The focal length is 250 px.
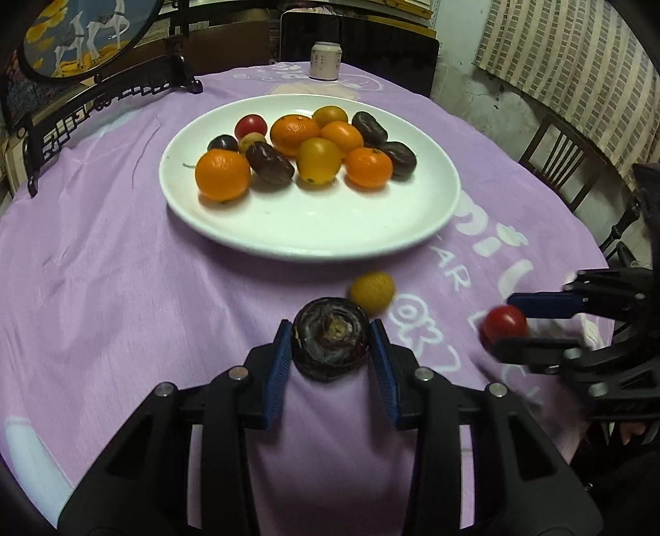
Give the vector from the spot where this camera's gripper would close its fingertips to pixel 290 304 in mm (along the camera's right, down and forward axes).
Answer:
(-22, -11, 11)

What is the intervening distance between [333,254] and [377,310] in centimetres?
4.0

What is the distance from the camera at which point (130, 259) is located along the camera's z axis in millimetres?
139

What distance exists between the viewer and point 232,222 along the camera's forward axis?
0.160 m

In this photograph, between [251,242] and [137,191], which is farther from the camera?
[137,191]

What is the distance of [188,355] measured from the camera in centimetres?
11.2

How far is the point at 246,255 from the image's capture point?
154mm

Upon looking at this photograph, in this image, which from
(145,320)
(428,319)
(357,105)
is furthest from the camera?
(357,105)

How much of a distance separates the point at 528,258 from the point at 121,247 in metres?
0.352

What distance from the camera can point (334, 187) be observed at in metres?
0.200

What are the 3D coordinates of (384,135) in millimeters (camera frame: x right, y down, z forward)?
(56, -129, 233)

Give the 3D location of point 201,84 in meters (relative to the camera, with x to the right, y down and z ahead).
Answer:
(-0.255, -0.352, 0.365)

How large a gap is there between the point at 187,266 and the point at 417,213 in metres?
0.171

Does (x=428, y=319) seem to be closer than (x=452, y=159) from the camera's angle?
Yes

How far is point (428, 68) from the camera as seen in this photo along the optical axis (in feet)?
3.748

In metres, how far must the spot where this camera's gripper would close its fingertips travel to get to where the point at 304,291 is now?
0.029

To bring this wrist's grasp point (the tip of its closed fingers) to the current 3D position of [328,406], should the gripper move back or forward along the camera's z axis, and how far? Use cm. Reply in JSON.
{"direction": "back", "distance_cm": 2.1}

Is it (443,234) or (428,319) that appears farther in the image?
(443,234)

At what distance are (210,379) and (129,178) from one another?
0.712 feet

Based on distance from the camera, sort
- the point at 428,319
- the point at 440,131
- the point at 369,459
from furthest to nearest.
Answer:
the point at 440,131 > the point at 428,319 > the point at 369,459

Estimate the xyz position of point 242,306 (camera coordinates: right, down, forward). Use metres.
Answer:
(-0.048, 0.025, 0.134)

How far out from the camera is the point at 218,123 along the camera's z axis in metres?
0.220

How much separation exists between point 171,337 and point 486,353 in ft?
0.631

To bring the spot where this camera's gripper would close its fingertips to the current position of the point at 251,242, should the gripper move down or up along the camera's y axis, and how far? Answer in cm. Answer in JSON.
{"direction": "up", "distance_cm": 4.4}

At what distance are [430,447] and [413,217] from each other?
16.6 centimetres

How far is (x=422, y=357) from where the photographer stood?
132 mm

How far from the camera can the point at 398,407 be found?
0.068 metres
